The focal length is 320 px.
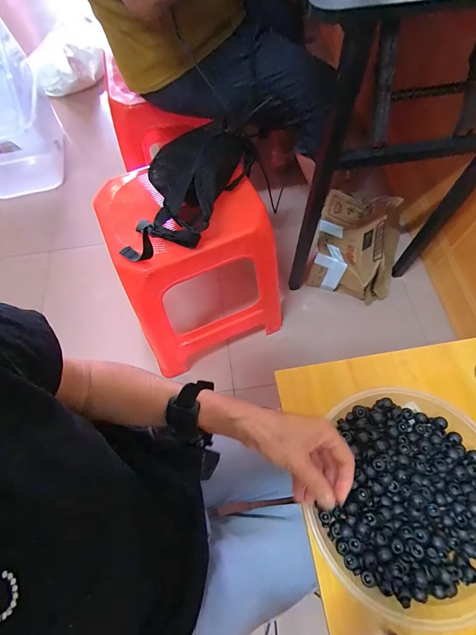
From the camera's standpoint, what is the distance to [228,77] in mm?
679

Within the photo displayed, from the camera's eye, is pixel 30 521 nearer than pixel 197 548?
Yes

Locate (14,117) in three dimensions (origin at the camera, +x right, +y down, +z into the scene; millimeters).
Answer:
(-635, -569, 923)

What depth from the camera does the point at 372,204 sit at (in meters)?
1.040

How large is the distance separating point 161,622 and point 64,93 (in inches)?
63.13

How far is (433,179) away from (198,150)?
2.604 feet

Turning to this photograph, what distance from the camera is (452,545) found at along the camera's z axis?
356 millimetres

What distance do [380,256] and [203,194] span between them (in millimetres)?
564

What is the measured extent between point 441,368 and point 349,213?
0.685m

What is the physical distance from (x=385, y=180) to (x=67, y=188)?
114.1 centimetres

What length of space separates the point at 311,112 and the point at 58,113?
0.962 metres

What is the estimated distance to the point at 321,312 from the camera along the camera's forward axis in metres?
1.095

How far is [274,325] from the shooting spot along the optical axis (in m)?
0.982

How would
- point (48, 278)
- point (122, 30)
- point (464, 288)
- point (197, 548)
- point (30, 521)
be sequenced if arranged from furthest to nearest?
point (48, 278)
point (464, 288)
point (122, 30)
point (197, 548)
point (30, 521)

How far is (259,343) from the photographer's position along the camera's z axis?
1002 millimetres

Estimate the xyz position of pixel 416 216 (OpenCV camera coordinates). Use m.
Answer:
(0.618, -0.348, 1.123)

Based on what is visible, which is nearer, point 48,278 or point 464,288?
point 464,288

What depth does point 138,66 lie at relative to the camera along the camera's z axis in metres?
0.613

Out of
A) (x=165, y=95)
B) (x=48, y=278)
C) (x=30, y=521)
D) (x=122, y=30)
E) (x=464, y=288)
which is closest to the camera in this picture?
(x=30, y=521)

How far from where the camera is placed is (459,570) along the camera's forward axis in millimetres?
346

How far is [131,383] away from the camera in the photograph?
0.347 metres

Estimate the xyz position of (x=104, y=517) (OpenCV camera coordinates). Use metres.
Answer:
(-0.149, 0.222, 0.362)

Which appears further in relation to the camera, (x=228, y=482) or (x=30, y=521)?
(x=228, y=482)
